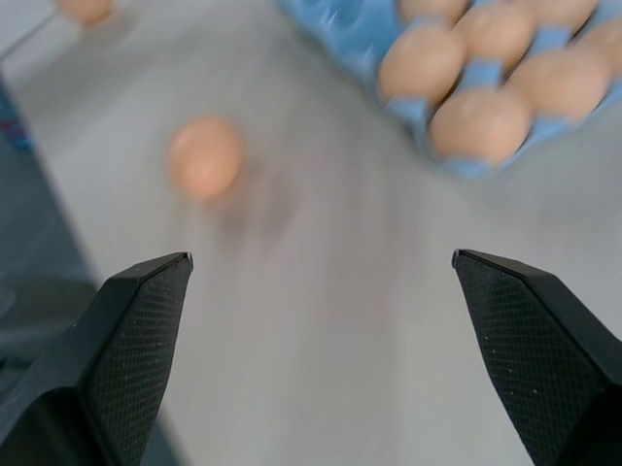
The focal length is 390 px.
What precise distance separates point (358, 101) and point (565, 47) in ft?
0.390

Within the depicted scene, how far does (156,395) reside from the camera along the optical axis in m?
0.078

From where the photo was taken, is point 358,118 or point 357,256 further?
point 358,118

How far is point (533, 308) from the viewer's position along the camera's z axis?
6.9 cm

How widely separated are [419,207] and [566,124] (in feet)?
0.262

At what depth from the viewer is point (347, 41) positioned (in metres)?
0.242

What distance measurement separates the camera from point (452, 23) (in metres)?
0.233

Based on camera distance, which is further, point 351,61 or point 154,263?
point 351,61

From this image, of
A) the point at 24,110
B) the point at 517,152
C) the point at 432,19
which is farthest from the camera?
the point at 24,110

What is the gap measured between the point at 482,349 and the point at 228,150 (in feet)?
0.514

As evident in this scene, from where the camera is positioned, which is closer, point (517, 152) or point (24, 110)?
point (517, 152)

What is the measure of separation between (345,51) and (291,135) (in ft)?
0.200

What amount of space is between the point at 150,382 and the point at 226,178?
143mm

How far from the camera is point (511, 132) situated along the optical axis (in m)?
0.173

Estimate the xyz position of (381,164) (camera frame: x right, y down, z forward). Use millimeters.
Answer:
(42, -37, 216)

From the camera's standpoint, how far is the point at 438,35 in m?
0.201

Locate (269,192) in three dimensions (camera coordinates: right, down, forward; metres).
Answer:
(-0.020, -0.022, 0.217)

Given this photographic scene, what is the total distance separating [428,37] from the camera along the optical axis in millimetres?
201

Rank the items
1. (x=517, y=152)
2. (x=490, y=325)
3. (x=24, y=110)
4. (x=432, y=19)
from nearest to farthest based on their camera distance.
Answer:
(x=490, y=325) < (x=517, y=152) < (x=432, y=19) < (x=24, y=110)

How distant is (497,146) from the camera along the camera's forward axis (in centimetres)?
17.5

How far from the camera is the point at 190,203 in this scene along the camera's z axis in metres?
0.221

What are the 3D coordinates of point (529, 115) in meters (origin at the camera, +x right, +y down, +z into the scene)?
(0.106, -0.055, 0.181)

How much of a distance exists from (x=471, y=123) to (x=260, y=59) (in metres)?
0.173
